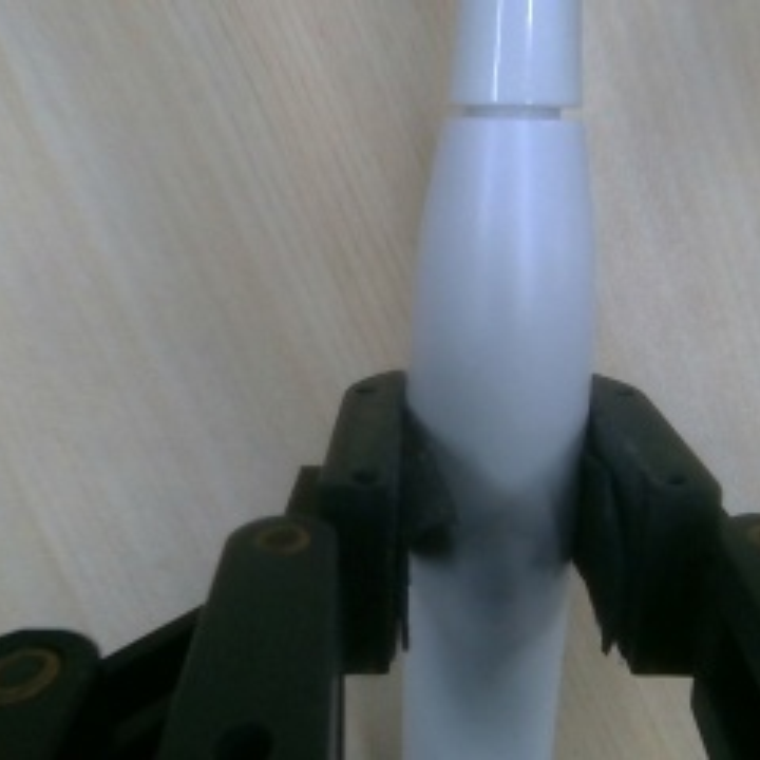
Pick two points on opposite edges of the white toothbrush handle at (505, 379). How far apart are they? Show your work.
Actual size ≈ 2.3 cm
Edge pixels: (409, 378), (590, 381)
Apparent size = sqrt((590 - 409)^2 + (381 - 378)^2) = 181 px
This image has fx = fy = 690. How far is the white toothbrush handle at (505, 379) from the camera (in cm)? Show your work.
Depth = focal length * actual size / apparent size = 690 * 2.3 / 181 = 8.8 cm
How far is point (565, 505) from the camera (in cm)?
8.9
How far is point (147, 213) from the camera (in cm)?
12.7
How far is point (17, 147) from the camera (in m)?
0.125
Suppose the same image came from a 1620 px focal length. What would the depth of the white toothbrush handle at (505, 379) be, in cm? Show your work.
Depth = focal length * actual size / apparent size = 1620 * 2.3 / 181 = 20.6 cm
